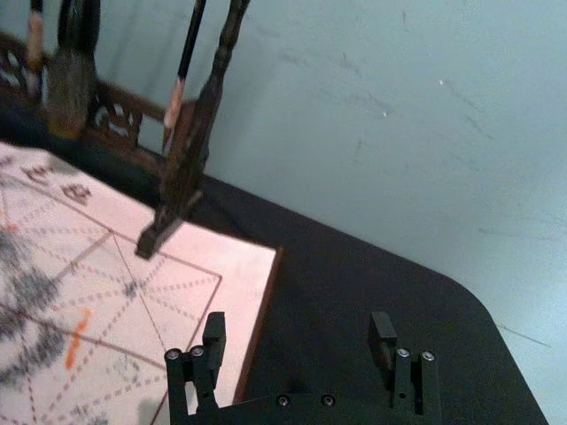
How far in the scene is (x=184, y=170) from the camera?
28.1cm

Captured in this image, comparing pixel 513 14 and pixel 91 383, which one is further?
pixel 513 14

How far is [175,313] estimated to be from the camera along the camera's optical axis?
250mm

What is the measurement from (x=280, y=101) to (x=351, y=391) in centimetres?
29.0

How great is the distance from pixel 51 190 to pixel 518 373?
0.468 metres

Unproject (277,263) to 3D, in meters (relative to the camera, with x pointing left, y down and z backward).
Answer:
(0.003, 0.048, -0.329)

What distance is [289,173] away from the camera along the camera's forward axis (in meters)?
0.418

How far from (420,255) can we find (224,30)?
0.353m

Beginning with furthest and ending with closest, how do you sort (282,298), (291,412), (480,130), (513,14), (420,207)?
(420,207) > (480,130) > (513,14) > (282,298) > (291,412)

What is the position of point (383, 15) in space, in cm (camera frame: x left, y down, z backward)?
(-9.9, -19.2, -33.7)

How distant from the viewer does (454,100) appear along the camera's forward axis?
36.2cm

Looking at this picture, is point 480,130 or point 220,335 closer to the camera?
point 220,335

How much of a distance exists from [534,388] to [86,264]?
639 mm

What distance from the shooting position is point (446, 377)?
0.301 meters

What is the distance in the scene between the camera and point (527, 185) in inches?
15.48

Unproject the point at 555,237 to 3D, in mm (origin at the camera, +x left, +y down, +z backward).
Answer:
(-331, 30, -418)

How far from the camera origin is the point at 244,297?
28.7 centimetres

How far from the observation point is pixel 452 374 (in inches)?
12.10

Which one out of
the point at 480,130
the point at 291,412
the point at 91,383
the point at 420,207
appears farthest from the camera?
the point at 420,207

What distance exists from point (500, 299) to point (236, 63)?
45.0 cm

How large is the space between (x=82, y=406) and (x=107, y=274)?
0.095 metres

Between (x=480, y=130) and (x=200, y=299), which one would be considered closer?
(x=200, y=299)

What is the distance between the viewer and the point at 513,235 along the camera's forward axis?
16.63 inches
